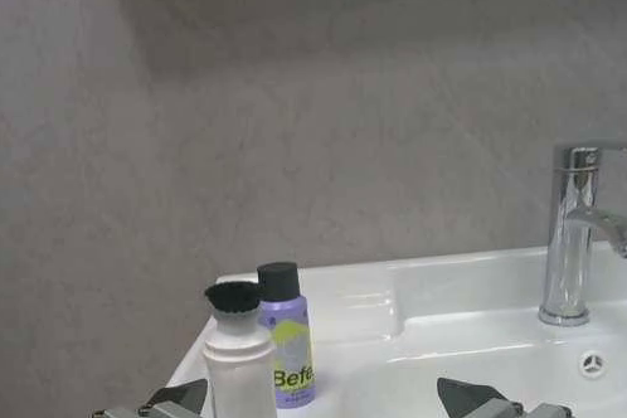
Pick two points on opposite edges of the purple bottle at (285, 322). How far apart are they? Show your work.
Real size ≈ 12.5 cm
Opposite edges: (277, 262), (297, 407)
Size in pixels = √((297 − 277)² + (407 − 262)²) = 146 px
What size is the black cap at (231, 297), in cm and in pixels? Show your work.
Real size ≈ 2.8 cm
Opposite edges: (207, 297), (259, 297)
Size in pixels = 259 − 207 = 52 px
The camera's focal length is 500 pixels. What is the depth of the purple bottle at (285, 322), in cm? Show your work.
Depth = focal length × real size ÷ size in pixels = 500 × 12.5 ÷ 146 = 42.8 cm
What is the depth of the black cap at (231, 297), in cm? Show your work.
Depth = focal length × real size ÷ size in pixels = 500 × 2.8 ÷ 52 = 26.9 cm
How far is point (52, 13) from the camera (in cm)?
56.3
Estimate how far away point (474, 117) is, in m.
0.570
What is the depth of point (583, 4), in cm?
53.5
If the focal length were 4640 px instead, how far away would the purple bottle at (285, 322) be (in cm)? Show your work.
Depth = focal length × real size ÷ size in pixels = 4640 × 12.5 ÷ 146 = 397.3 cm
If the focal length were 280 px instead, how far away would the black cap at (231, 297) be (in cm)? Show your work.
Depth = focal length × real size ÷ size in pixels = 280 × 2.8 ÷ 52 = 15.1 cm
